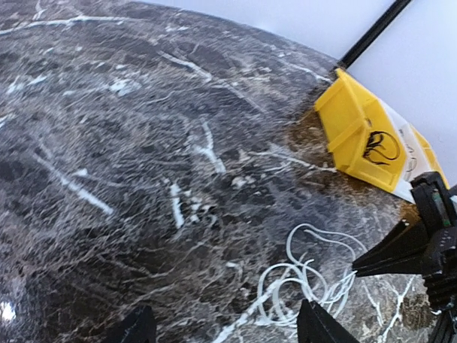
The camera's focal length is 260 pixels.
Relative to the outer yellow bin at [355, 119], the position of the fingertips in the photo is lower.
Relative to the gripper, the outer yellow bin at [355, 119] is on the right.
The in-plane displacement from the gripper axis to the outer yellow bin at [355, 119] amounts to 183 millimeters to the right and 36 millimeters up.
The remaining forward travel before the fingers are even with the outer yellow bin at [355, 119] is 265 millimeters.
